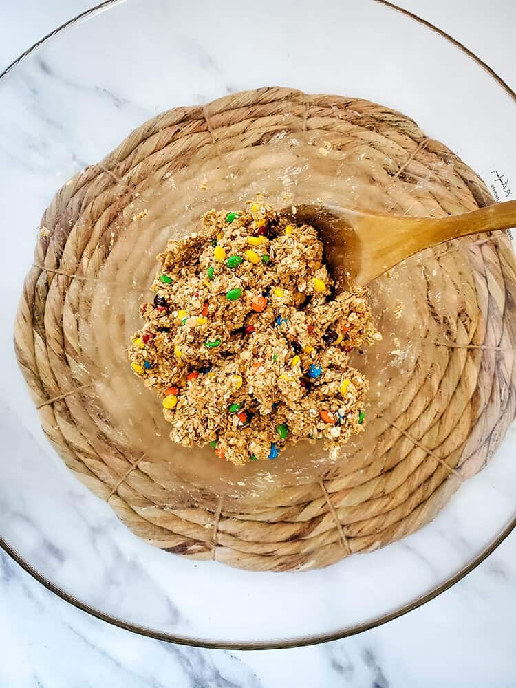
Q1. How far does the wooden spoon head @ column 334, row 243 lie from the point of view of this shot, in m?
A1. 0.538 metres

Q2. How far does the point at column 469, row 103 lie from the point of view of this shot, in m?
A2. 0.544 metres

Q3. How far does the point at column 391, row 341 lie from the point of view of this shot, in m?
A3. 0.565 metres

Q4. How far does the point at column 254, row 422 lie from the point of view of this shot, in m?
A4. 0.513 metres

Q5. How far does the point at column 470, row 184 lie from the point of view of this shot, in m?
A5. 0.548 metres

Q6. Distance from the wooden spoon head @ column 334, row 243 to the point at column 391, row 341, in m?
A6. 0.079 metres

